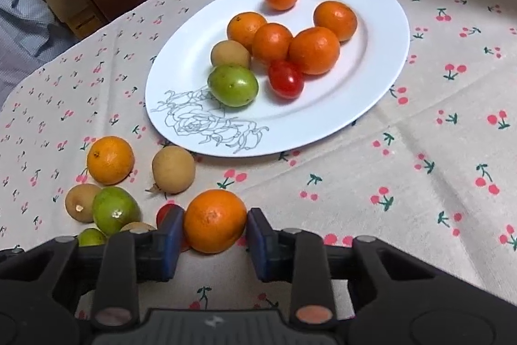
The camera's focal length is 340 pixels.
depth check: the tangerine at pixel (x=213, y=221) vs the white plate at pixel (x=183, y=112), which is farther
Answer in a sentence. Checking the tangerine at pixel (x=213, y=221) against the white plate at pixel (x=183, y=112), the farther from the camera turns out to be the white plate.
The cherry tomato at pixel (x=285, y=76) is how far from the white plate at pixel (x=183, y=112)? A rough figure will do. Answer in a sentence. In the real scene, the white plate at pixel (x=183, y=112) and the cherry tomato at pixel (x=285, y=76) are separated by 8 centimeters, point to point.
What width must the gripper clear to close on the green fruit at pixel (x=234, y=84)? A rough figure will do. Answer in a sentence. The green fruit at pixel (x=234, y=84) is approximately 3 centimeters in width.
What's the minimum gripper opening that fits around the cherry tomato at pixel (x=285, y=76)? A rough figure will do. Answer in a sentence. Side to side, the width of the cherry tomato at pixel (x=285, y=76) is about 2 centimeters.
Depth reading at the cherry tomato at pixel (x=285, y=76)? A rough figure will do. Answer in a sentence. The distance between the camera and the cherry tomato at pixel (x=285, y=76) comes out to 20 centimeters.
